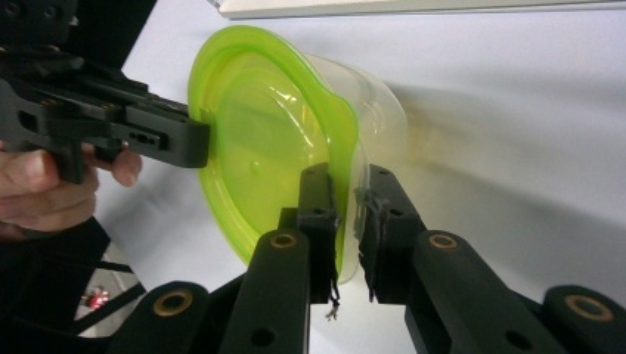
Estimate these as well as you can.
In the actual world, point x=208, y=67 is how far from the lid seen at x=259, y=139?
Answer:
0.043 m
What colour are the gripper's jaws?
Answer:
Black
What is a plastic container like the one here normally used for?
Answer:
It is normally used for storing food or other small items.
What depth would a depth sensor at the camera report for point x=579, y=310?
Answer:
0.055 m
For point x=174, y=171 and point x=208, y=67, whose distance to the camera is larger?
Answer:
point x=174, y=171
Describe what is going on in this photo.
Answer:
Black gripper jaws in the foreground are holding the rim of a lidded plastic container tipped on its side over a pale surface. A second black gripper touches the lid from the left, with a person's hand just behind it.
